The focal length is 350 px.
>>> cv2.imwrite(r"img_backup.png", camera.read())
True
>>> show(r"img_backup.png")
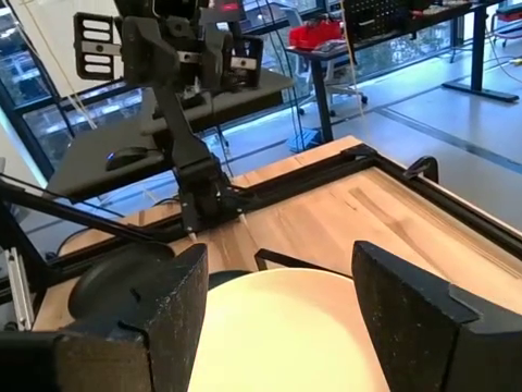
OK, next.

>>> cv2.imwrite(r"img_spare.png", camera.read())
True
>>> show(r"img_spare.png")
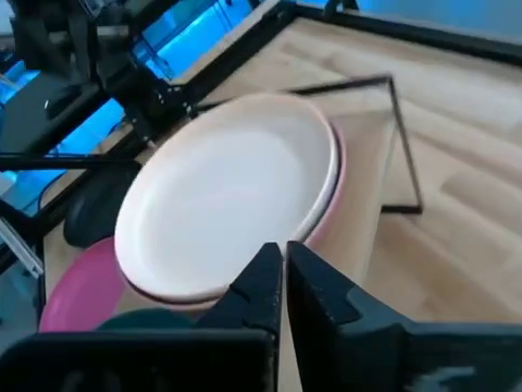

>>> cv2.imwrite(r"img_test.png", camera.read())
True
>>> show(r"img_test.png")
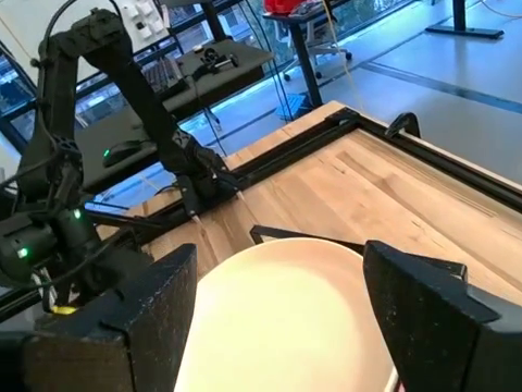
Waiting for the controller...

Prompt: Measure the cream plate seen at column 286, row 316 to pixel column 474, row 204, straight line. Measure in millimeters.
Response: 389 mm

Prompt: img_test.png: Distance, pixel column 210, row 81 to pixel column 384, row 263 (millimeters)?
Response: 1026 mm

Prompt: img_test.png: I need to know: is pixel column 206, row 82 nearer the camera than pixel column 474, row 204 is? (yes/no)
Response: No

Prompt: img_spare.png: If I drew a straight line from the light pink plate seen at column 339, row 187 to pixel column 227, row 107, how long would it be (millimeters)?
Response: 152 mm

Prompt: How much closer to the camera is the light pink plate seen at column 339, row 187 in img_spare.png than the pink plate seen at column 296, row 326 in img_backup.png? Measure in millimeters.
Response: 52 mm

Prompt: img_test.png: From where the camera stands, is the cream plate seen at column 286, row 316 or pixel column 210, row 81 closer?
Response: The cream plate seen at column 286, row 316

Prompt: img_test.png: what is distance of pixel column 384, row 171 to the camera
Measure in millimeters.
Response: 663 mm

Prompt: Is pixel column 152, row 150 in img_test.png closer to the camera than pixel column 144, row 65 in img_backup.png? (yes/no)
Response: No

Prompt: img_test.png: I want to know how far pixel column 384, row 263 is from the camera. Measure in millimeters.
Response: 92 mm

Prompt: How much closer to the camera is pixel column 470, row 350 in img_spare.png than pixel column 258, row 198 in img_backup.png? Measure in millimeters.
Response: 715 mm

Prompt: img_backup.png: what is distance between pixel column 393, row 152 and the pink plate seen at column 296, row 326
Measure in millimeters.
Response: 2646 mm

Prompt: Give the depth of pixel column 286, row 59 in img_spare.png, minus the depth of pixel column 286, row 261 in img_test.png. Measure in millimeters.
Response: 355 mm

